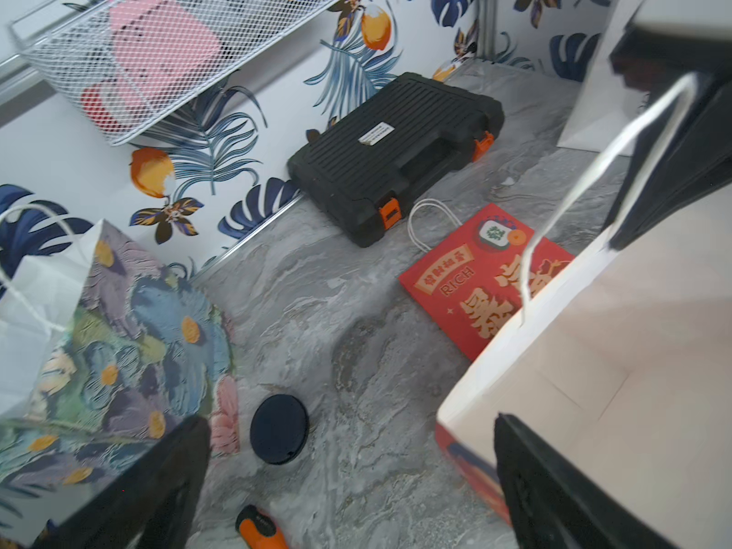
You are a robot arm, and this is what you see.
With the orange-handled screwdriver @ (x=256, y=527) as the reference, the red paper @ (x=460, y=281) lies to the right in the picture.
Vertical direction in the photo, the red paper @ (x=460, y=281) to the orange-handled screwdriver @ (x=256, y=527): down.
